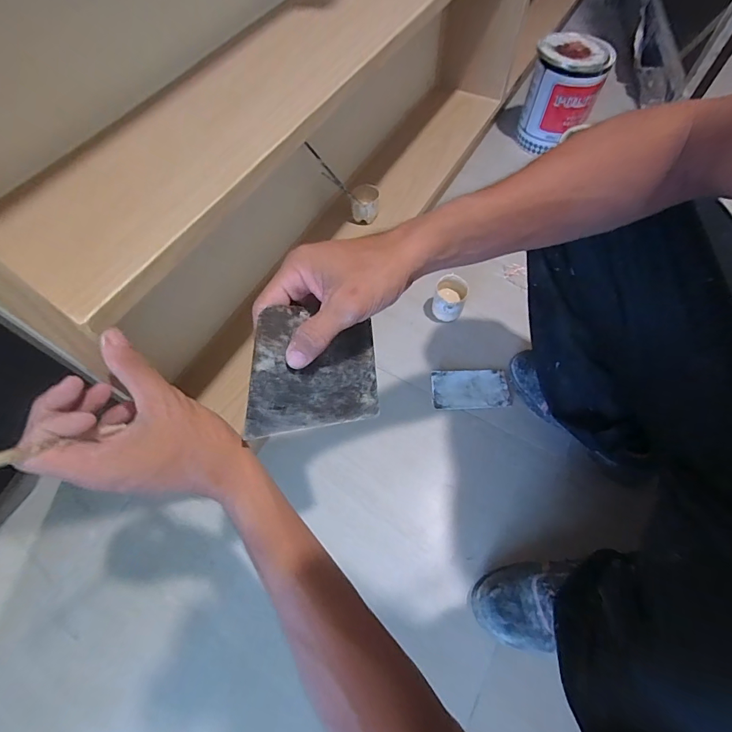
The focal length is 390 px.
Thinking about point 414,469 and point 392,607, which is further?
point 414,469

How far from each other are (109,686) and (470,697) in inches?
19.44

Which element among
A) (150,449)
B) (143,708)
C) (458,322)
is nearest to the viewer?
(150,449)

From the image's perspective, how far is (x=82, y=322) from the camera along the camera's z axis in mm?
267

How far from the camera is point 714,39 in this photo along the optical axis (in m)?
0.867

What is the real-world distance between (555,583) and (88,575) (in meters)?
0.688

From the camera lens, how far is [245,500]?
0.271 metres

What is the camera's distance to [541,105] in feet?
3.216

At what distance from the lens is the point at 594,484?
2.090ft

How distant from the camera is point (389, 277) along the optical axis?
0.911 ft

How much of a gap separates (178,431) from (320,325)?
119 mm

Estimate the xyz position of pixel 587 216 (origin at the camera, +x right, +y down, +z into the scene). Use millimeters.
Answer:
(177, -120, 313)

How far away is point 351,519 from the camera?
632mm

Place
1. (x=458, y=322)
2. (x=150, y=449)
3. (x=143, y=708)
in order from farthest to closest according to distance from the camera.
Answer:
1. (x=458, y=322)
2. (x=143, y=708)
3. (x=150, y=449)

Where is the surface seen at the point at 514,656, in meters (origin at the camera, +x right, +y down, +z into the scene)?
(0.210, 0.411, 0.556)

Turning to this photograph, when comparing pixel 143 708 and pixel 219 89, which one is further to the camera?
pixel 143 708

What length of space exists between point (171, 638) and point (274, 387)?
0.519m

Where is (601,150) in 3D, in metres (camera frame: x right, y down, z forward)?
(0.177, -0.162, 0.295)

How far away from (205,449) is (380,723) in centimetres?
20.4

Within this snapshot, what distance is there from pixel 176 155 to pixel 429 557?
1.992ft

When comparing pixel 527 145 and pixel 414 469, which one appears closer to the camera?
pixel 414 469

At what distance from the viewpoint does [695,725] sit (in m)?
0.175

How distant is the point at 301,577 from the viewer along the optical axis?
10.58 inches
